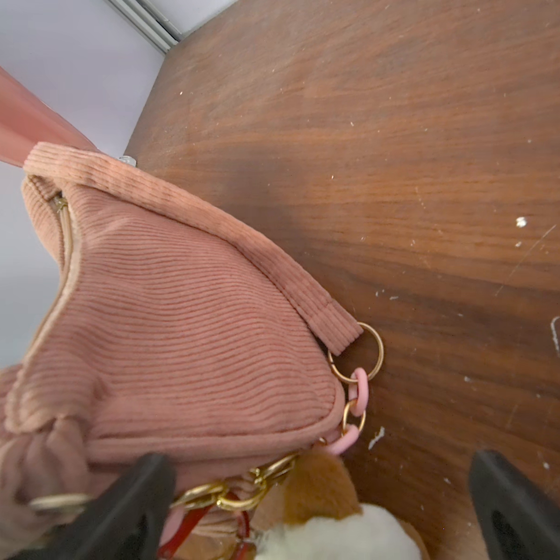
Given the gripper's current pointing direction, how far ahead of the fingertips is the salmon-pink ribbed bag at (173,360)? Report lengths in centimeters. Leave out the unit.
4.6

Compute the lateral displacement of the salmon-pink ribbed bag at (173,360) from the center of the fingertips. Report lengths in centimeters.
left: 6.2

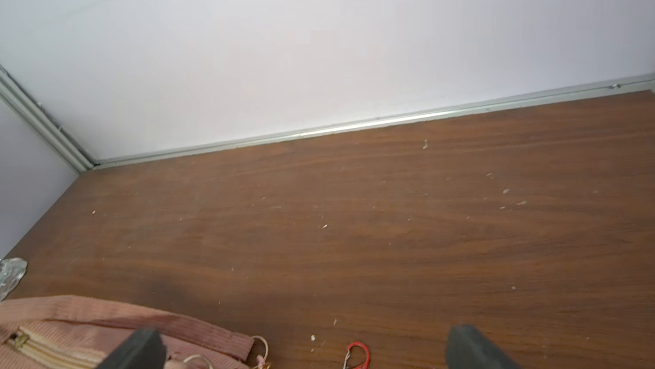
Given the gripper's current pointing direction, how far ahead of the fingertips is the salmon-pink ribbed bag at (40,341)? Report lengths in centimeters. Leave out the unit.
12.3

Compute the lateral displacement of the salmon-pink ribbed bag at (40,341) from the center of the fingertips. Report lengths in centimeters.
left: 25.7

